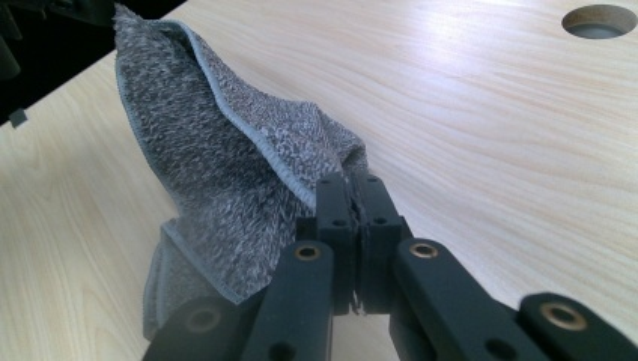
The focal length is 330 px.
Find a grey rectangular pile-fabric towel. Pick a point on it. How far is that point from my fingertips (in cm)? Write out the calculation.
Where the fingertips would meet: pixel (344, 205), depth ≈ 11.2 cm
Grey rectangular pile-fabric towel: pixel (240, 146), depth ≈ 22.0 cm
Forward = object depth - fingertip depth = 22.0 - 11.2 = 10.8 cm
Right of the fingertips ≈ -6.1 cm
Down from the fingertips ≈ -3.2 cm
Straight-line distance = √(forward² + right² + down²) = √(10.8² + (-6.1)² + (-3.2)²) = 12.8 cm
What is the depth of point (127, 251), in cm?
26.6
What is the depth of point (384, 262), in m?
0.081
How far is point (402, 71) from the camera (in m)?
0.300
